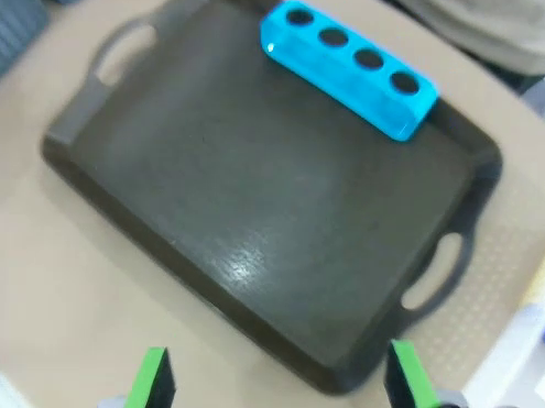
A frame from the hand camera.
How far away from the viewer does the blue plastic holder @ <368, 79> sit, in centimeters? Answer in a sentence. Along the camera's viewing axis, the blue plastic holder @ <368, 79> is 31.9 cm out.
